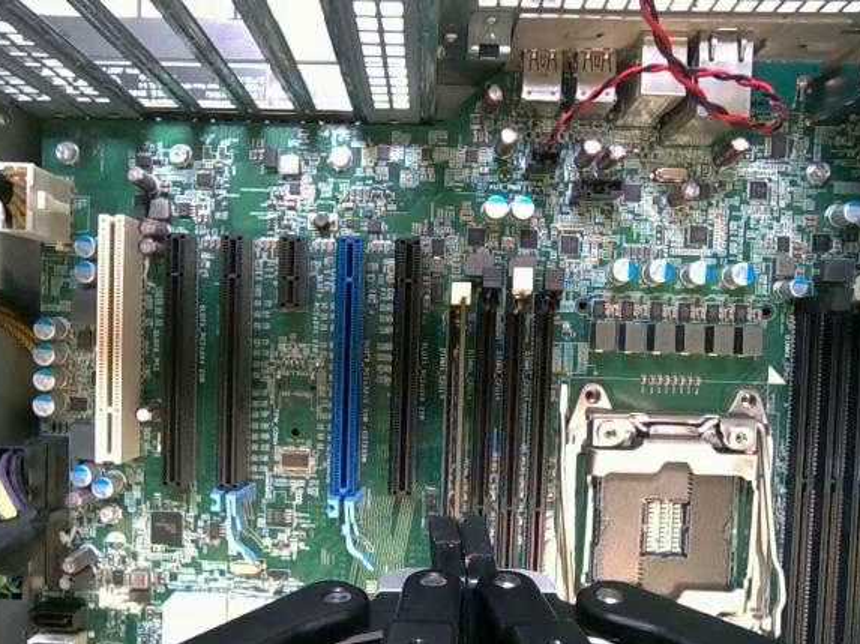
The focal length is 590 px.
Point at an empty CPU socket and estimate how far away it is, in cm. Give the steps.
Position in the image: (667, 518)
Edge pixels: (585, 500), (767, 507)
Size in pixels = sqrt((767 - 585)^2 + (507 - 500)^2) = 182 px
Actual size ≈ 6.7 cm
Depth = focal length * actual size / size in pixels = 590 * 6.7 / 182 = 21.7 cm
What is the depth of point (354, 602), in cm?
10.1
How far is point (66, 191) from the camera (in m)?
0.210
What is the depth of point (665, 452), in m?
0.205
